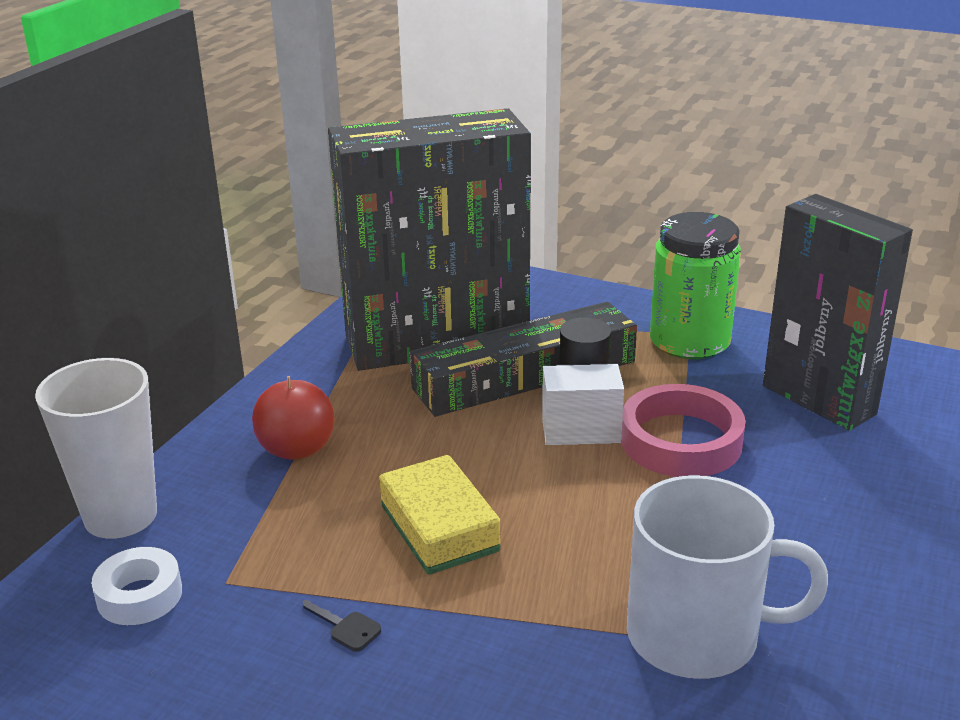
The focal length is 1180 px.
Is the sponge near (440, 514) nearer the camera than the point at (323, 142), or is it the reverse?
the sponge near (440, 514)
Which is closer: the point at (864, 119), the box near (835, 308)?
the box near (835, 308)
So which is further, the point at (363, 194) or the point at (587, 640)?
the point at (363, 194)
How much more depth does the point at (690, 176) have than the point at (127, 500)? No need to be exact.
278 cm
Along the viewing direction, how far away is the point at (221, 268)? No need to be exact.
141 cm
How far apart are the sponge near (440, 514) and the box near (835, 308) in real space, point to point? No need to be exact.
35 cm
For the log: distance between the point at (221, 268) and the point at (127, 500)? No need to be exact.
61 cm
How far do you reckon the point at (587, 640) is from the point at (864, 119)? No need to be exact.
364 cm
